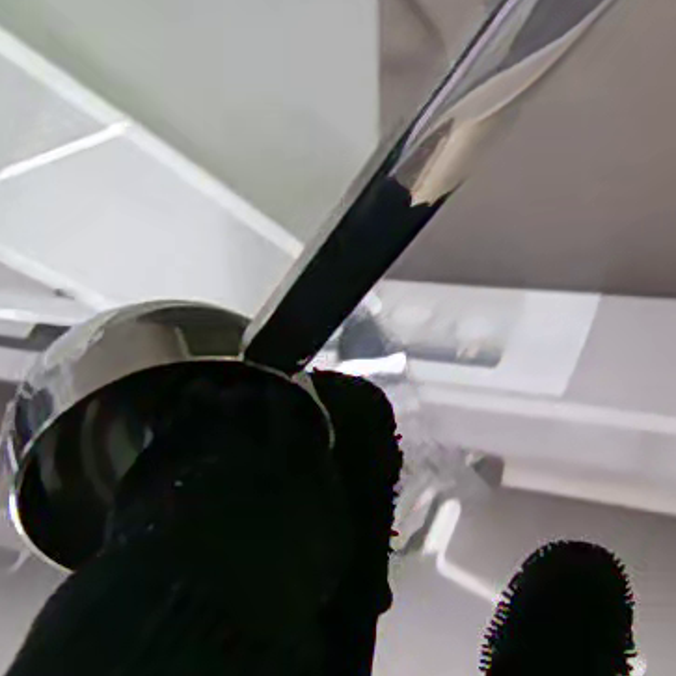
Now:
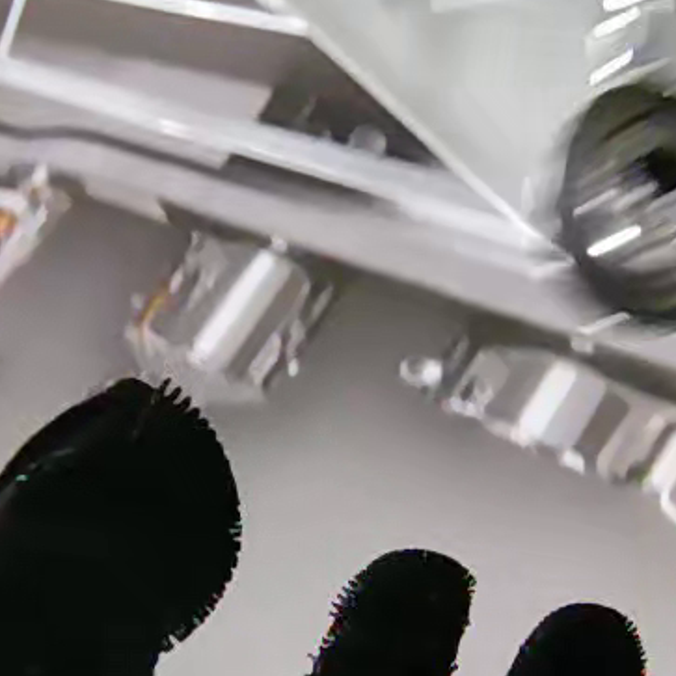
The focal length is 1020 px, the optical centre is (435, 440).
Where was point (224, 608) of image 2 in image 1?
out of view
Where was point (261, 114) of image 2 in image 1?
hidden
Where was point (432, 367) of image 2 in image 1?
hidden
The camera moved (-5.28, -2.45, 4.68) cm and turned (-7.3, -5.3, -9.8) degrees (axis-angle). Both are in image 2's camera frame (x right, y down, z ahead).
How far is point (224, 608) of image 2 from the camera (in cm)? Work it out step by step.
In image 1: out of view, so can't triangulate
Depth: about 49.7 cm
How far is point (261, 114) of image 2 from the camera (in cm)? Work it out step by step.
In image 1: hidden, so can't triangulate
Depth: about 66.7 cm
